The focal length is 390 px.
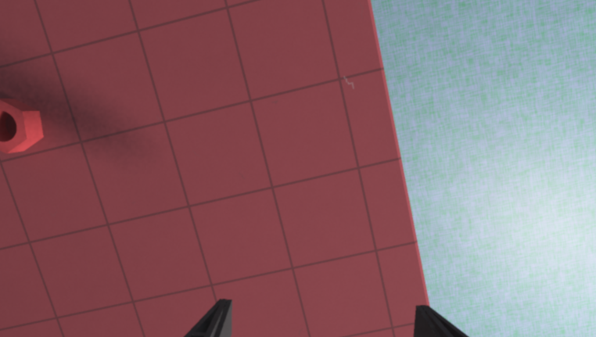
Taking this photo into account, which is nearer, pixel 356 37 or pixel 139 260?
pixel 356 37

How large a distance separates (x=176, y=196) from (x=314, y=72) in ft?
0.348

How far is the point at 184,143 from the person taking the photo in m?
0.222

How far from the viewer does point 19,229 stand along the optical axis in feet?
0.761

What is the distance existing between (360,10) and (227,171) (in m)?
0.114

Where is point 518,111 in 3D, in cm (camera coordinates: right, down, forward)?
(51.8, -13.4, 92.4)

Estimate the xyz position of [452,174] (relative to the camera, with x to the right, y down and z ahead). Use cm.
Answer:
(37.6, 1.5, 95.1)

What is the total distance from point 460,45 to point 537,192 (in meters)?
0.404

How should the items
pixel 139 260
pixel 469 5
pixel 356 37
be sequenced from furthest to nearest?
pixel 469 5 → pixel 139 260 → pixel 356 37

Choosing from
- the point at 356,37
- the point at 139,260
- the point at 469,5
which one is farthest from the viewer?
the point at 469,5

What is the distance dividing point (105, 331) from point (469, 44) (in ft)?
3.032

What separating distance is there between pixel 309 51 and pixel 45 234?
189 millimetres

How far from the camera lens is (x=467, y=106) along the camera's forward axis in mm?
925

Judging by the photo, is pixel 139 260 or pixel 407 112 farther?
pixel 407 112

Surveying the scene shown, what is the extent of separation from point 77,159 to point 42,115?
3.1 centimetres

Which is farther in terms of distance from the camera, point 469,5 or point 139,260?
point 469,5

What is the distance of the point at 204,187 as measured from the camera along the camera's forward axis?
0.225m

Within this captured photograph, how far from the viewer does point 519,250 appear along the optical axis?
0.976 m

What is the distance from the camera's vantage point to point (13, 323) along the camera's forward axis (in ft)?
0.793

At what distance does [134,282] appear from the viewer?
0.772ft

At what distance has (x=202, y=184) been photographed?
0.225 metres

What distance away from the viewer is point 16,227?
232 mm

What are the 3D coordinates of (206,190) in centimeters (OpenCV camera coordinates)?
(-5.3, 1.3, 22.5)
